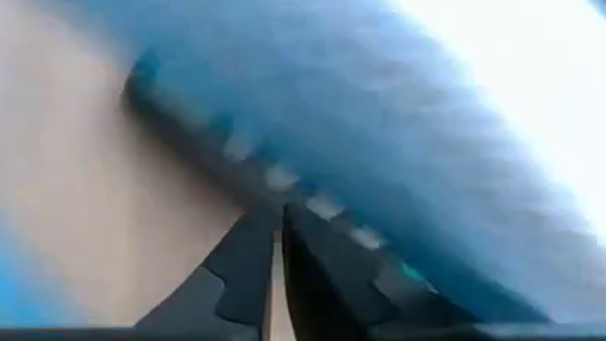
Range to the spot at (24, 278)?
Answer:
4.8 inches
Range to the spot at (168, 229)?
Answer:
5.6 inches
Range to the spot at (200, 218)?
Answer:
5.8 inches
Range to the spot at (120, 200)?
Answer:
5.5 inches
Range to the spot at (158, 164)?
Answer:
5.9 inches
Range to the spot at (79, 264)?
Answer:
5.1 inches
